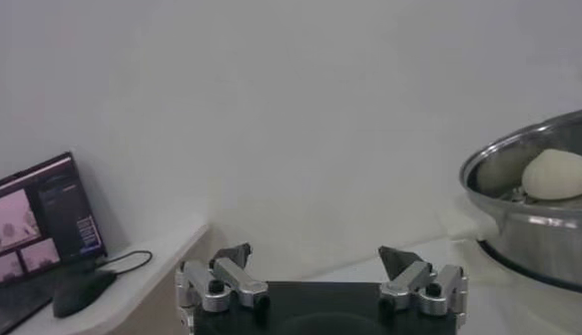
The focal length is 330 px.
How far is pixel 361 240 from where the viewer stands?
0.712m

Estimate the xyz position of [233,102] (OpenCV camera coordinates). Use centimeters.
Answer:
(-12.2, -13.9, 71.9)

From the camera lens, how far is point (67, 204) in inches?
31.74

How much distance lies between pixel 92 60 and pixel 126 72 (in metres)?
0.089

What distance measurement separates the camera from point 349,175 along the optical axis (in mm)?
695

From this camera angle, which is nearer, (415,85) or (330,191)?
(415,85)

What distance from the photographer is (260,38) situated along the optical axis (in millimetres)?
687

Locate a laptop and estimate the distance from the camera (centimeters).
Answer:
[31, 235], 83.2 centimeters

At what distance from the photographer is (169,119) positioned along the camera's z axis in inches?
29.68

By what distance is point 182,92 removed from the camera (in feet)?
2.421

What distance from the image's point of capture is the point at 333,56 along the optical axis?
2.177 feet

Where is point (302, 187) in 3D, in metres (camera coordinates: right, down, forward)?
(0.024, 0.043, 0.720)

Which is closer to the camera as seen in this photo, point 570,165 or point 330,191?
point 570,165

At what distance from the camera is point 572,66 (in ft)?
1.902

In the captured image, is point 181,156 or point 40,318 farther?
point 181,156

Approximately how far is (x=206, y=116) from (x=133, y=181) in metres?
0.245

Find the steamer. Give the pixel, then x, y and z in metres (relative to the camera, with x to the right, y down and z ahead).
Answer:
(542, 220), at (0.204, 0.043, 0.259)

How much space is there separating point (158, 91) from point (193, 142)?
0.137 m

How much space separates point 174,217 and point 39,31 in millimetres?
526
